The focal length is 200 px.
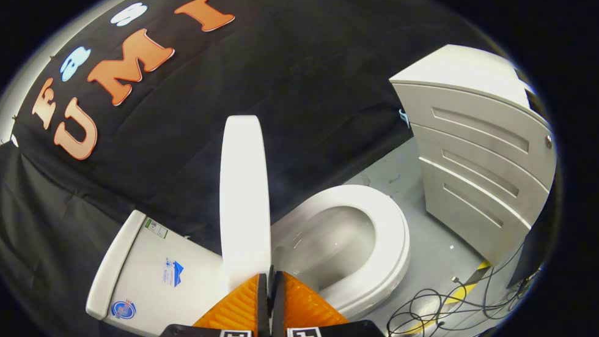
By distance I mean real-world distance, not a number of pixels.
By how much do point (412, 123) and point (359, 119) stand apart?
64.6 cm

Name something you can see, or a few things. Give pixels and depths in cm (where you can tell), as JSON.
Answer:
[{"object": "white toilet lid", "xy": [244, 194]}, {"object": "white drawer cabinet", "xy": [477, 163]}, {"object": "yellow-black tape strip", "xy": [462, 292]}, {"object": "bowl", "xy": [331, 243]}, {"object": "seat ring", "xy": [392, 243]}, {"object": "tank", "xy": [147, 273], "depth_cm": 27.9}]

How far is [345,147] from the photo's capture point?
3.679ft

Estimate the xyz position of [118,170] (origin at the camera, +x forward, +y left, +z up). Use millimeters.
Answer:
(734, 936, 31)

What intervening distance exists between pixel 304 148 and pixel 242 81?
0.496 metres

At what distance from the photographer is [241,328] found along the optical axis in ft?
0.196

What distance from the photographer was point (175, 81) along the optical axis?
66.8 cm

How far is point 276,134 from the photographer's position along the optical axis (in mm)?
959

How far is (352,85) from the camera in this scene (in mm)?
940

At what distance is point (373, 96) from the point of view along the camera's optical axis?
1001 mm

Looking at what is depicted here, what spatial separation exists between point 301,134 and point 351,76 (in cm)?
45.3

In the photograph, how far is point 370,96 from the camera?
99.8 cm

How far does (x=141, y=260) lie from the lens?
0.293 meters

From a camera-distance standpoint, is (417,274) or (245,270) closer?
(245,270)

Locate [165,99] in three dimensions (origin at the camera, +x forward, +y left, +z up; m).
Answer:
(0.688, 0.557, 0.373)

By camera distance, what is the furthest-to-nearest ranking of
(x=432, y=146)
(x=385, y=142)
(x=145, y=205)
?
(x=385, y=142), (x=145, y=205), (x=432, y=146)

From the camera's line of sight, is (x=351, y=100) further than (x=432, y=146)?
Yes

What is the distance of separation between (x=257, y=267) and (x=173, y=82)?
35.53 inches
